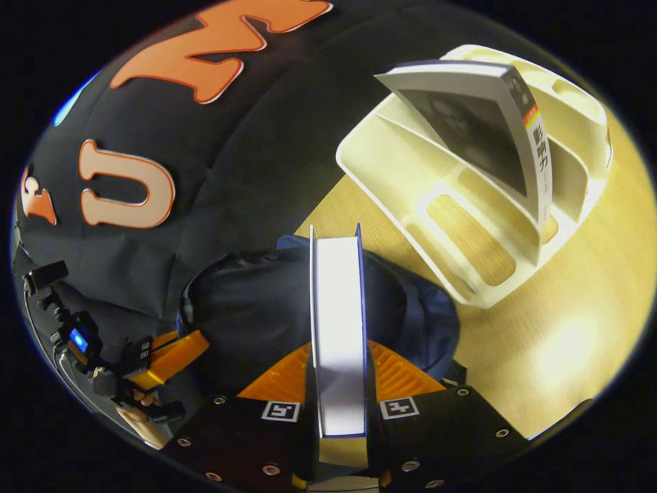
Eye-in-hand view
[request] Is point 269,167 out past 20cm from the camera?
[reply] yes
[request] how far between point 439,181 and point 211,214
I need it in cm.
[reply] That's roughly 53.1cm.
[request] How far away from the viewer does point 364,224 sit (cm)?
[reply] Point 364,224 sits about 44.9cm away.
